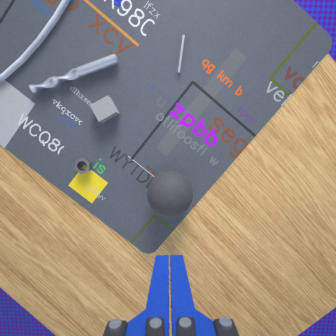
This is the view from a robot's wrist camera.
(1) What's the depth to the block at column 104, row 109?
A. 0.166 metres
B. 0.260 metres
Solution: B
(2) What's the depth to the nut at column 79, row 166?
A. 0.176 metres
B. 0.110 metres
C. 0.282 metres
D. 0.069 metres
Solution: C
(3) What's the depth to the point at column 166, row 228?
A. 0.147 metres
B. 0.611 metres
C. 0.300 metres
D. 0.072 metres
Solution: C
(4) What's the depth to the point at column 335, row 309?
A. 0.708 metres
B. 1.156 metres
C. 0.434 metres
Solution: B
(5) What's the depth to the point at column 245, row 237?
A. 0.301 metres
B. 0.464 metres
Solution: A
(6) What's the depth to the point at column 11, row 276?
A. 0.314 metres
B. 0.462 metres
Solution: A
